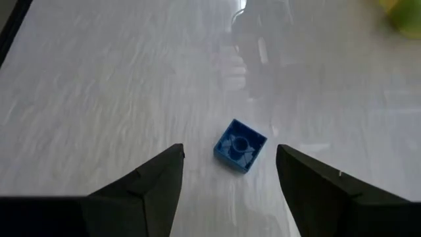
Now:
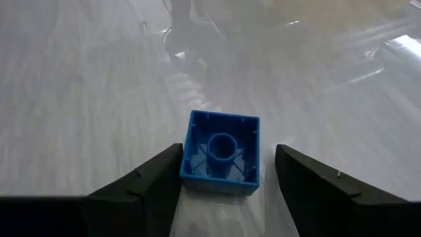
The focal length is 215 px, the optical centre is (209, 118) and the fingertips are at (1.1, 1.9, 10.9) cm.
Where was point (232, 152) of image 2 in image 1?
[244, 149]
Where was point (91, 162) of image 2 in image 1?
[170, 126]
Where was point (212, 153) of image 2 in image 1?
[234, 145]
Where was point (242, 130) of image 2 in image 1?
[256, 140]
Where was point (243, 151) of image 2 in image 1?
[253, 151]
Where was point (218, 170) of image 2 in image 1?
[234, 155]
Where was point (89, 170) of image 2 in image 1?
[168, 130]
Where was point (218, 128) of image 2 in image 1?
[243, 133]
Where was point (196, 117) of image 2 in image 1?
[234, 123]
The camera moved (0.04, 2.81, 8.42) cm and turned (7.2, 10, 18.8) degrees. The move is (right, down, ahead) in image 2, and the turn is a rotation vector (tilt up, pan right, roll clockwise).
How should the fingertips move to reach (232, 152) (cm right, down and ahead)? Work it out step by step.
Match in image 1: (244, 149)
Lens distortion: small
With the camera's turn undone = (244, 149) rotated by (-7.2, -10, -18.8) degrees = (220, 169)
Parallax in y = 169 − 152 = 17 px
Pixels from centre = 169 − 118 = 51 px
Depth = (focal length × move down − pixels from centre × move ahead) ÷ parallax = (215 × 2.81 − 51 × 8.42) ÷ 17 = (604.15 − 429.42) ÷ 17 = 174.73 ÷ 17 = 10.3 cm
Right of the camera = (x − centre x) × depth ÷ focal length = (232 − 209) × 10.3 ÷ 215 = 1.1 cm
Down from the camera = (y − centre y) × depth ÷ focal length = (152 − 118) × 10.3 ÷ 215 = 1.6 cm
Offset = (right, down, depth) − fingertips = (1.1, 1.6, 10.3) − (1.1, 1.9, 10.9) = (0.0, -0.3, -0.6) cm
If I closed now, would that point be between the fingertips? yes
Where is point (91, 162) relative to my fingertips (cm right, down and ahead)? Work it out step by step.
Match in image 1: (170, 126)
Lens distortion: small
With the camera's turn undone = (170, 126) rotated by (-7.2, -10, -18.8) degrees = (139, 173)
Parallax in x = 139 − 91 = 48 px
Pixels from centre = 139 − 209 = -70 px
Depth = (focal length × move right − pixels from centre × move ahead) ÷ parallax = (215 × 0.04 − (-70) × 8.42) ÷ 48 = (8.6 − (-589.4)) ÷ 48 = 598 ÷ 48 = 12.5 cm
Right of the camera = (x − centre x) × depth ÷ focal length = (91 − 209) × 12.5 ÷ 215 = -6.9 cm
Down from the camera = (y − centre y) × depth ÷ focal length = (162 − 118) × 12.5 ÷ 215 = 2.6 cm
Offset = (right, down, depth) − fingertips = (-6.9, 2.6, 12.5) − (1.1, 1.9, 10.9) = (-8.0, 0.7, 1.6) cm
If I closed now, would that point be between the fingertips? no
